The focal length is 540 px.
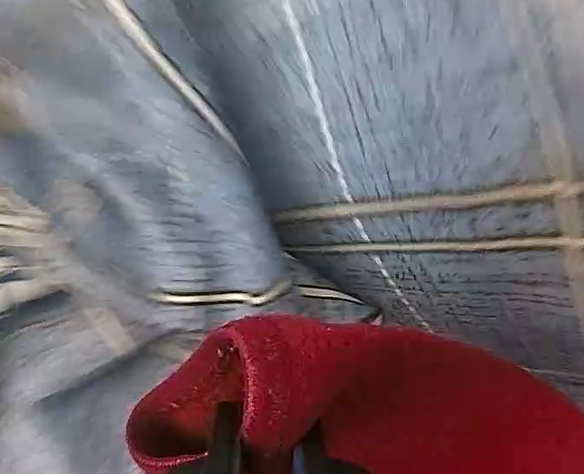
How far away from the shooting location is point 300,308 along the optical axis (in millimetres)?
222

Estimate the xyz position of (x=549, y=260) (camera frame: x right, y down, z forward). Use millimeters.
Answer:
(71, 5, 136)

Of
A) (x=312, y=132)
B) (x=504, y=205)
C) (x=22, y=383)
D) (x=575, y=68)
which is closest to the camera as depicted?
(x=575, y=68)

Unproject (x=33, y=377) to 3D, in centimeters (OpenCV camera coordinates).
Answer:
(-12.1, 6.5, 22.4)

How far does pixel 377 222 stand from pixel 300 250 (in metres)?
0.05

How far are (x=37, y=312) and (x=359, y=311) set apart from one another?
0.512 ft

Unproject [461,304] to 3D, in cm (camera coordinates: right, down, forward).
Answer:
(5.6, 2.2, 17.0)

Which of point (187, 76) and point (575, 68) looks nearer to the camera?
point (575, 68)

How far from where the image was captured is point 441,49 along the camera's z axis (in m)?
0.13

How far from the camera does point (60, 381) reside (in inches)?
8.92

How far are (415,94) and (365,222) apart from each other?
51 mm

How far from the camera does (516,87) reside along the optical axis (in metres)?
0.12

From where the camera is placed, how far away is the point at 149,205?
0.23 meters

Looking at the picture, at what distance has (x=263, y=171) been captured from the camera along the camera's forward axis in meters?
0.20

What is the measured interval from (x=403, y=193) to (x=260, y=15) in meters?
0.07

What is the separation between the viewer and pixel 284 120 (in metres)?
0.18

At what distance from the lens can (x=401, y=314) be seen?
7.77 inches

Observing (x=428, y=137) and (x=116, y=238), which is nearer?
(x=428, y=137)

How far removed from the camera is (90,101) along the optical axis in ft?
0.78

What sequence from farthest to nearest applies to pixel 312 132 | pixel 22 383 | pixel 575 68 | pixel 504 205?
1. pixel 22 383
2. pixel 312 132
3. pixel 504 205
4. pixel 575 68

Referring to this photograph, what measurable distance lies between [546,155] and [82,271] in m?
0.20

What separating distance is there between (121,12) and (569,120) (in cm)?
15.2

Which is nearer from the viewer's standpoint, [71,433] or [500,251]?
[500,251]
